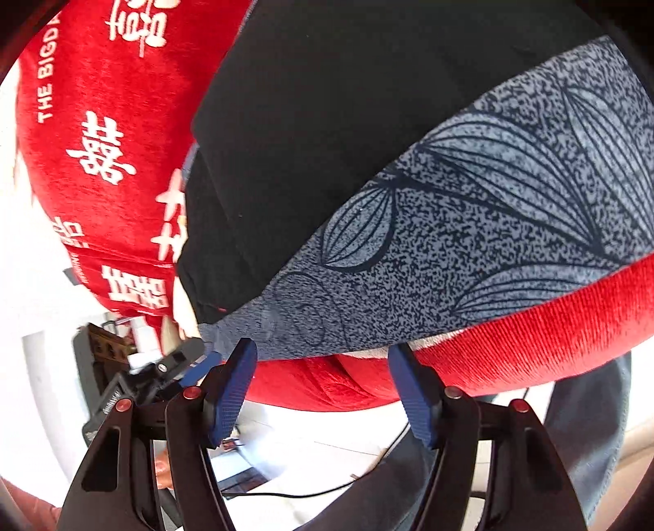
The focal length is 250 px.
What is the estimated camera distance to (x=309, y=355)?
6.65 inches

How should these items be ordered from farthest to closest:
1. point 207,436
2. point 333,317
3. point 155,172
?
point 155,172
point 333,317
point 207,436

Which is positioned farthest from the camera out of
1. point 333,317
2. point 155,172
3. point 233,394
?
point 155,172

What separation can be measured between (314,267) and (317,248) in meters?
0.01

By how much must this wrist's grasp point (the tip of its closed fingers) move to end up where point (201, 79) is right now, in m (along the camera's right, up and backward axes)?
(-0.205, 0.369, -0.157)

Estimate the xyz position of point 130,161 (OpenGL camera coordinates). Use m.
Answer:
(-0.422, 0.256, -0.389)

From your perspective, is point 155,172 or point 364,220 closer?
point 364,220

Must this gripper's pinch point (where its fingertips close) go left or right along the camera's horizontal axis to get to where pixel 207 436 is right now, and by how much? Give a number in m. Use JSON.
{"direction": "left", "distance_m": 0.037}

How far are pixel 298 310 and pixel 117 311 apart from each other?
158.7 cm

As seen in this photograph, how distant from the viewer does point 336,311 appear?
0.12 meters

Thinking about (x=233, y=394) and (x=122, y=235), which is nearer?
(x=233, y=394)

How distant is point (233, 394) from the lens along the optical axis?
0.08 m

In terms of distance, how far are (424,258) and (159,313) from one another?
4.820ft

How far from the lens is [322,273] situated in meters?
0.12

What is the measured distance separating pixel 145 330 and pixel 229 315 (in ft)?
8.80

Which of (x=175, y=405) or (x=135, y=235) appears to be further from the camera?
(x=135, y=235)

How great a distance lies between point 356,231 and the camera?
0.312 ft

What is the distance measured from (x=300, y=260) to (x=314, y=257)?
1.2 cm

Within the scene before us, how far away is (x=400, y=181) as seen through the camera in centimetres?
7.4

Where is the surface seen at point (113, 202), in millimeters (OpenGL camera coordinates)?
(-550, 199, -470)

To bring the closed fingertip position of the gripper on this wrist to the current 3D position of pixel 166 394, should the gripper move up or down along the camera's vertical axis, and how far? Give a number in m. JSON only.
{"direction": "down", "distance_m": 0.087}

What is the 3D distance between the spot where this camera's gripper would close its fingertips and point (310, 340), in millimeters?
29

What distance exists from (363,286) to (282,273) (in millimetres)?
59

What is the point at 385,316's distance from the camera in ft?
0.34

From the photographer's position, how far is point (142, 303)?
1065 millimetres

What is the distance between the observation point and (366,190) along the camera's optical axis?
0.276 ft

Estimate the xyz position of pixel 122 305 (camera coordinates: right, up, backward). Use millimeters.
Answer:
(-1111, -148, -1070)
